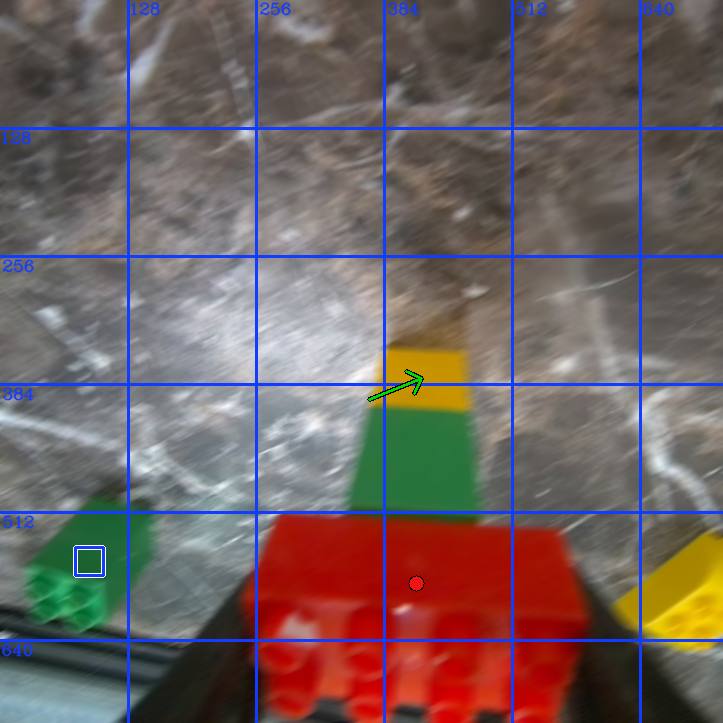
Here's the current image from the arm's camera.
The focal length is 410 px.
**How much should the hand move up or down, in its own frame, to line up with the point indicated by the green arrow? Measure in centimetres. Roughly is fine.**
2 cm up in the wrist view.

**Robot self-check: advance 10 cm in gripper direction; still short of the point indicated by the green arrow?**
Nope

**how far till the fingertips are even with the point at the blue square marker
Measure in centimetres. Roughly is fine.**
Still 6 cm.

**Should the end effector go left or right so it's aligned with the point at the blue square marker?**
Going by the photo, left.

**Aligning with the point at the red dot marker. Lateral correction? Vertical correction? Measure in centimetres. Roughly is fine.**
About 0 cm right and 2 cm up.

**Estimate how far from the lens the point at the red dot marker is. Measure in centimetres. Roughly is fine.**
Maybe 8 cm.

